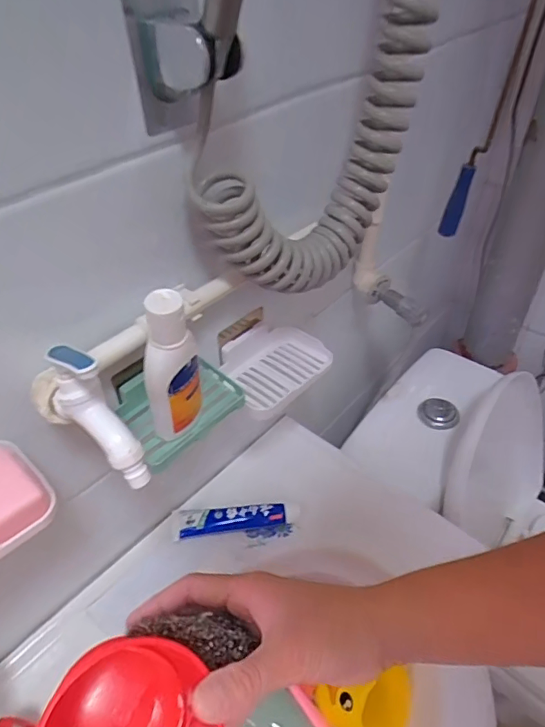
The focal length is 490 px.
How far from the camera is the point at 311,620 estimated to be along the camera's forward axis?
0.865ft

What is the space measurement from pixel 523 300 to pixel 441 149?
427mm

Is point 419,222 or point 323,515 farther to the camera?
point 419,222

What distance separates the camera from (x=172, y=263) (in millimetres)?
492

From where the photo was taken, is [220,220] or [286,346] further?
[286,346]

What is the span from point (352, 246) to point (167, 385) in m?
0.28

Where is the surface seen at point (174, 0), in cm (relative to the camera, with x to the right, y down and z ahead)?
(-8.0, -29.5, 40.0)

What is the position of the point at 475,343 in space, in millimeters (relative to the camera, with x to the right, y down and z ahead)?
(439, -43, 1068)

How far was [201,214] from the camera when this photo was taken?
1.358 feet

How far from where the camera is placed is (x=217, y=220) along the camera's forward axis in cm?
41.7

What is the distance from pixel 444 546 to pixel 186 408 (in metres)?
0.41

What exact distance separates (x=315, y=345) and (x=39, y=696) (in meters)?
0.51

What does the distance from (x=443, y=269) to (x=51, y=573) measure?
3.308 feet

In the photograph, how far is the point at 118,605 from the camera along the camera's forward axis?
590 mm

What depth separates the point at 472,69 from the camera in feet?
1.59

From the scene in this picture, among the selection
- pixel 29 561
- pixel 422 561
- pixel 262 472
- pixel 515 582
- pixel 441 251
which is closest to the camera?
pixel 515 582

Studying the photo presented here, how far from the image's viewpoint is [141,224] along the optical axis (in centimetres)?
46.0

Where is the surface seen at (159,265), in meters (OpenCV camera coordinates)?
(-0.113, -0.097, 0.491)

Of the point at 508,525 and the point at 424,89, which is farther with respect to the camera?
the point at 508,525

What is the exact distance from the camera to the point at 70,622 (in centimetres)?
58.0

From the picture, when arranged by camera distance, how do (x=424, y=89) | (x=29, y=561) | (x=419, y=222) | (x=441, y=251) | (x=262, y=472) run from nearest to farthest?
(x=424, y=89) < (x=29, y=561) < (x=262, y=472) < (x=419, y=222) < (x=441, y=251)

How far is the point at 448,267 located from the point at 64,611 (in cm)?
103.0

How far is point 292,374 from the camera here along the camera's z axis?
1.997 feet
